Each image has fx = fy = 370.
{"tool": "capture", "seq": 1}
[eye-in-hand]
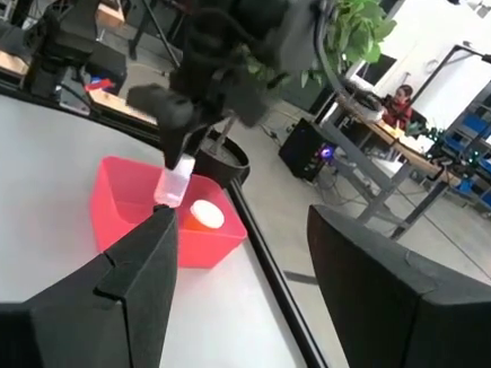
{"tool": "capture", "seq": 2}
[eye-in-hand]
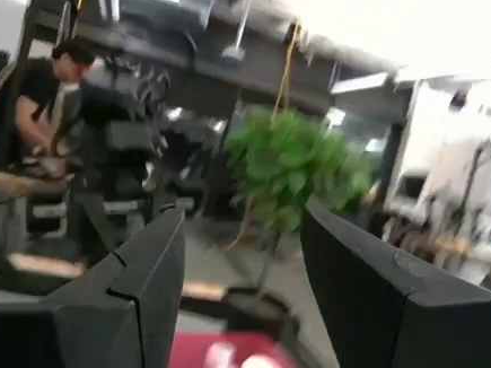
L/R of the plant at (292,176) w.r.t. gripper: right
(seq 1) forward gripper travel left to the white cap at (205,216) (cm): 31.3
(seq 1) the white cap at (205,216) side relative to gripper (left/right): left
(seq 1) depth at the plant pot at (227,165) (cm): 54.7
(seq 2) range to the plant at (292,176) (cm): 50.6
